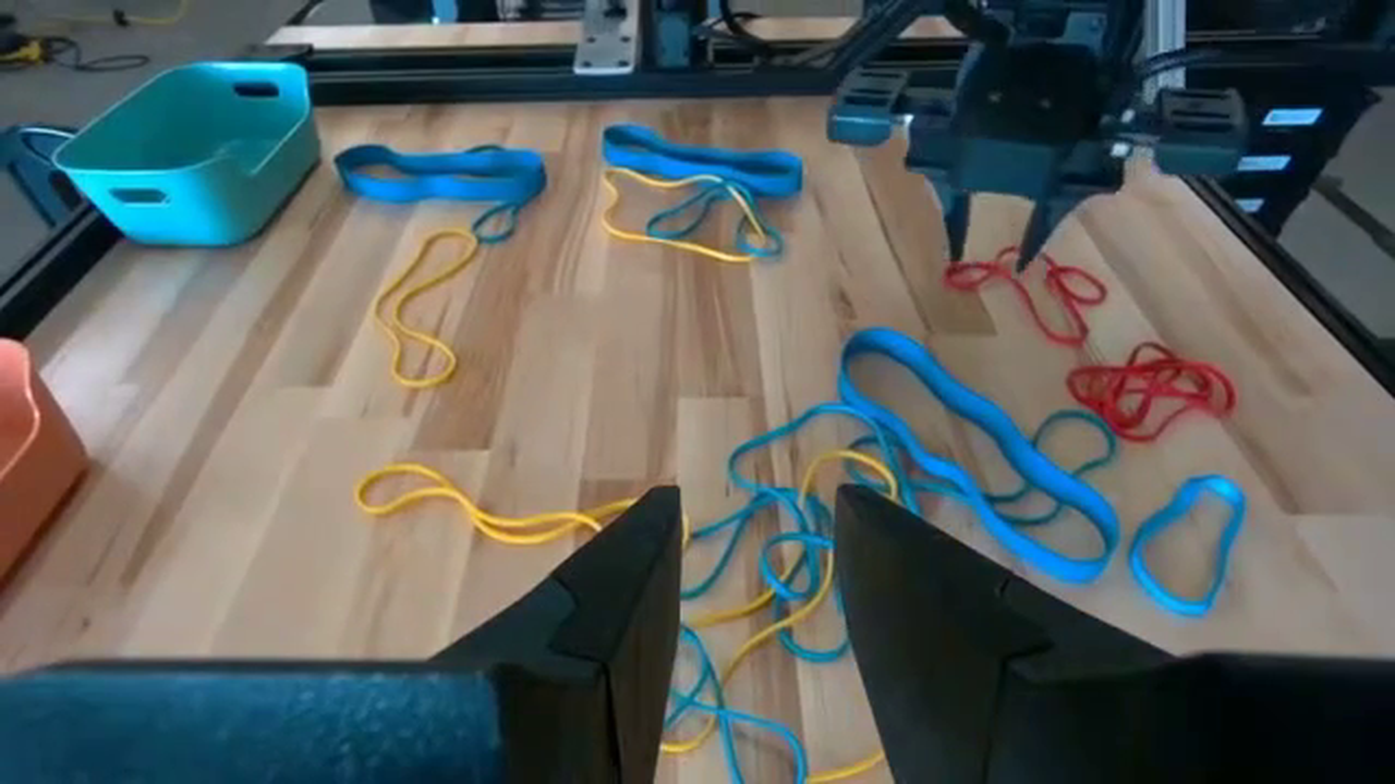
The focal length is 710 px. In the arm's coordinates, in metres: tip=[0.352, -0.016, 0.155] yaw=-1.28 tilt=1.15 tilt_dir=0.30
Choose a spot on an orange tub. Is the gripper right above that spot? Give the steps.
Orange tub: at (40, 447)
Spot straight below the gripper: below the image
Offset right in the image ≈ -0.292 m
Offset up in the image ≈ 0.128 m
Image right, in the arm's axes = (cos(yaw), sin(yaw)) = (cos(-1.28), sin(-1.28)) = (0.287, -0.958)
Image up, in the arm's axes = (-sin(yaw), cos(yaw)) = (0.958, 0.287)
Move = offset right · image right + offset up · image up = -0.292 · (0.287, -0.958) + 0.128 · (0.958, 0.287) = (0.039, 0.316) m
Target = tip + move = (0.352, -0.016) + (0.039, 0.316) = (0.391, 0.300) m
Distance to move = √(0.039² + 0.316²) = 0.318 m
Lined up (within 0.02 m)? 0.318 ≥ 0.02, so no
